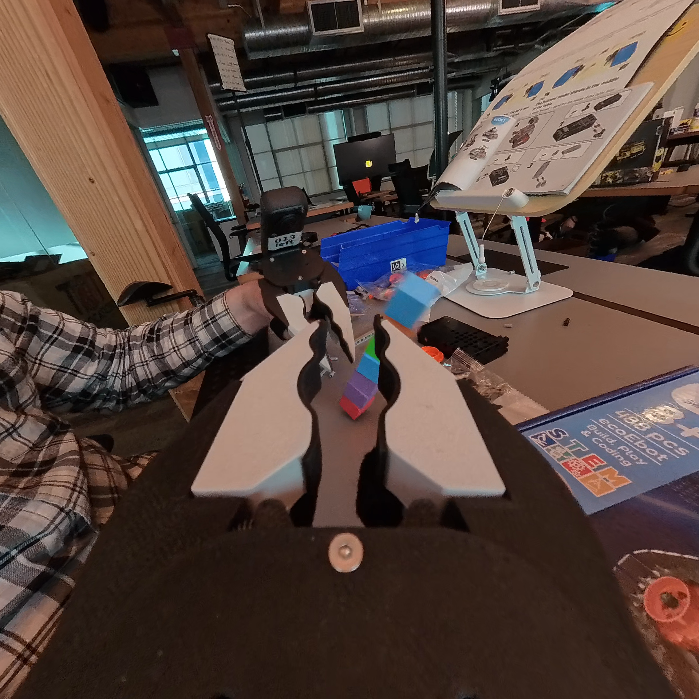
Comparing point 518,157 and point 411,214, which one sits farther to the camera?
point 411,214

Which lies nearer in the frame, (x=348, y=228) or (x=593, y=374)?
(x=593, y=374)

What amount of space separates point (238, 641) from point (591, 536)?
2.49 inches

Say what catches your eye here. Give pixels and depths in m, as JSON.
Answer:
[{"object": "tower", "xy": [361, 382], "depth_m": 0.305}]

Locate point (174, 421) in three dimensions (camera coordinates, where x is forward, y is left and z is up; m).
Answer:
(1.627, 0.973, -0.401)

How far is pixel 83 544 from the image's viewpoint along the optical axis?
9.62 inches

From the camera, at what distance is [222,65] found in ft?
7.364

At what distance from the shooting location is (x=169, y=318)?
1.520ft

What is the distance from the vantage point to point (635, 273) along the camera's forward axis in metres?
0.517

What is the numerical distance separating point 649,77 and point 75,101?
0.953 meters

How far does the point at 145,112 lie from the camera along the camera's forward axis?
190.95 inches

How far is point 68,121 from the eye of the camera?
0.612 meters

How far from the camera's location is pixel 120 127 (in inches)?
27.56

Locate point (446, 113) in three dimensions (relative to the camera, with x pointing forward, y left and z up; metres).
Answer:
(1.097, -0.363, 0.882)

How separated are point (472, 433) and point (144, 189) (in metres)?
0.954

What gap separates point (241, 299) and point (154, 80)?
6.729 m

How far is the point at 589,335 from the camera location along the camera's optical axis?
0.383m
